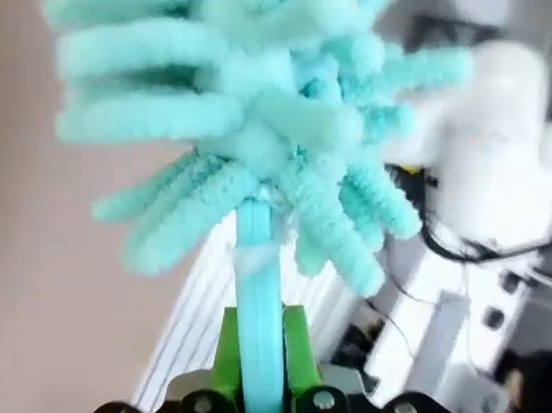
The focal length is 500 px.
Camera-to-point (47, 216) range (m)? approximately 0.483 metres
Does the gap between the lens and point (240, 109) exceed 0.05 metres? yep
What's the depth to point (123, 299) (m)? approximately 0.557 metres
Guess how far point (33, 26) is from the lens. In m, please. approximately 0.430 metres
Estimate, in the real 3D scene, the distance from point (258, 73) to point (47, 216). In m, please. approximately 0.449 metres
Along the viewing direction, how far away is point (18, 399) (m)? approximately 0.494 metres
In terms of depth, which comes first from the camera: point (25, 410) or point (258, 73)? point (258, 73)
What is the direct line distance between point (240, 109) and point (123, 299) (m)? approximately 0.502 metres
